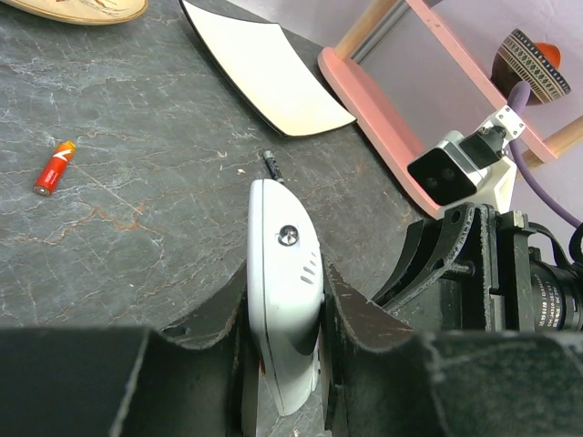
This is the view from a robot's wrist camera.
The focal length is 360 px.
### What's the depth of point (x=561, y=157) in this frame?
I'd say 24in.

### Is the separation between the grey marbled desk at (x=138, y=228) and the camera under 4.2in? Write 1 for yes and 0 for no.
0

### depth of point (x=293, y=43)
Somewhere near 26in.

### What's the camera depth reading for the red-orange battery at (x=54, y=167)?
9in from the camera.

### Who is nearer to the camera, point (x=410, y=203) or the remote control at (x=284, y=291)?
The remote control at (x=284, y=291) is closer to the camera.

### From where the camera stands, is the square white plate at (x=265, y=68) or point (x=367, y=281) closer?
Point (x=367, y=281) is closer.

### Estimate the camera's range to the small patterned bowl at (x=528, y=64).
Close to 18in.

